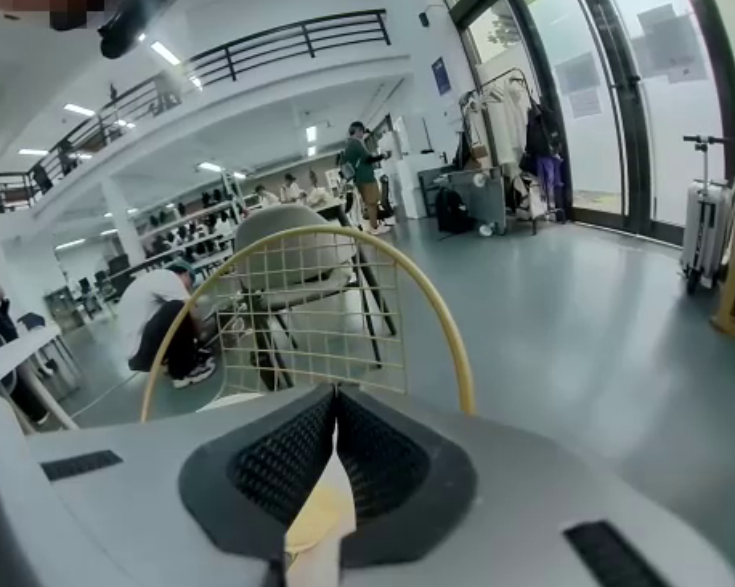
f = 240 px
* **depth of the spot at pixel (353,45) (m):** 2.68
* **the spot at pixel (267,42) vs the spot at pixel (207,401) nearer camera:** spot at pixel (207,401)
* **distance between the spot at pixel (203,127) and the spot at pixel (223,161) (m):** 2.02
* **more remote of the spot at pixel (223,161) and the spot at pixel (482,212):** spot at pixel (223,161)
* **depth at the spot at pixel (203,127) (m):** 2.49
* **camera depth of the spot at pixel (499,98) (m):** 1.93
